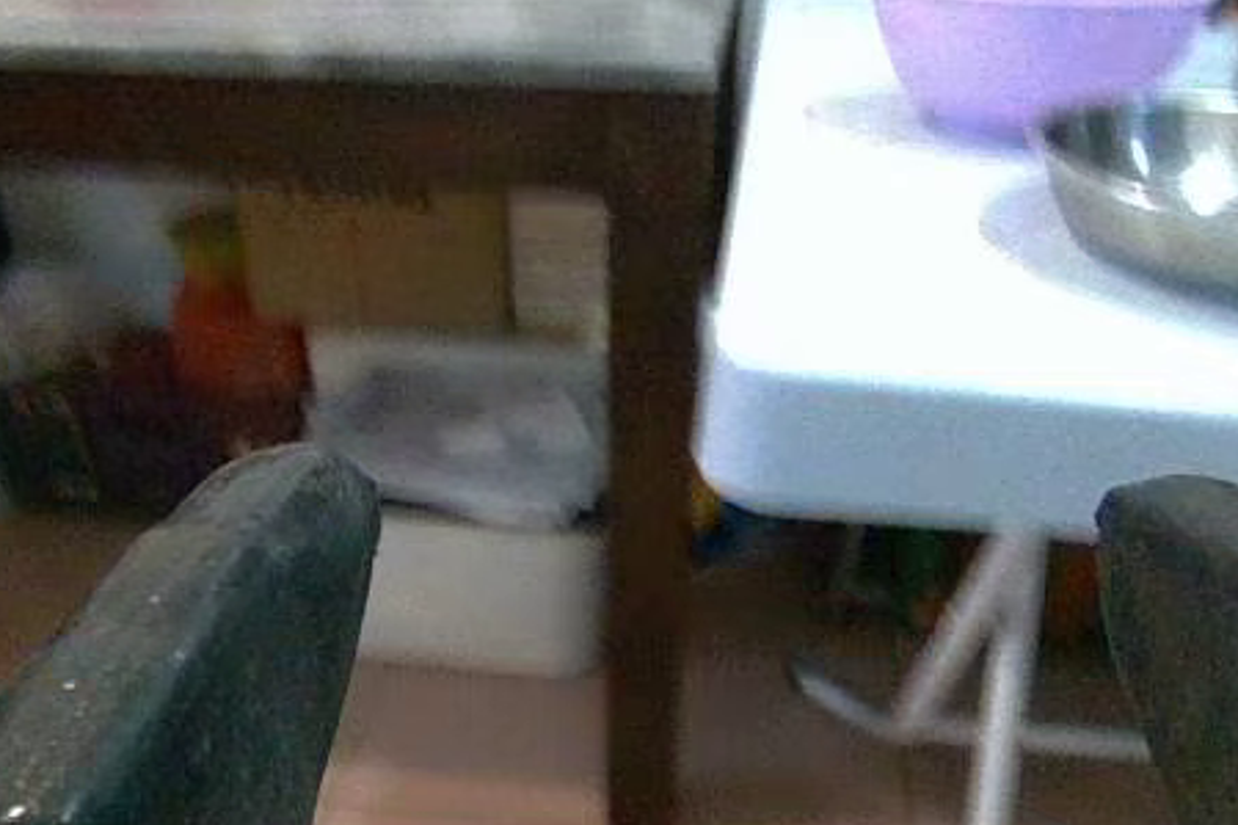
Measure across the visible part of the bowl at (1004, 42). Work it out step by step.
True size: about 12.2 cm
Opposite edges: (886, 39), (1184, 49)
Size in the image = sqrt((1184 - 886)^2 + (49 - 39)^2) = 298 px
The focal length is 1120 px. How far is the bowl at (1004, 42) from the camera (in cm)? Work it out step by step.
Distance = focal length * true size / size in the image = 1120 * 12.2 / 298 = 45.9 cm
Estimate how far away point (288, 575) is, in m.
0.079
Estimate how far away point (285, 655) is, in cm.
7.9
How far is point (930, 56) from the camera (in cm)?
48.8
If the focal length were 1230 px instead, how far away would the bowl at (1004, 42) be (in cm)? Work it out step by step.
Distance = focal length * true size / size in the image = 1230 * 12.2 / 298 = 50.4 cm
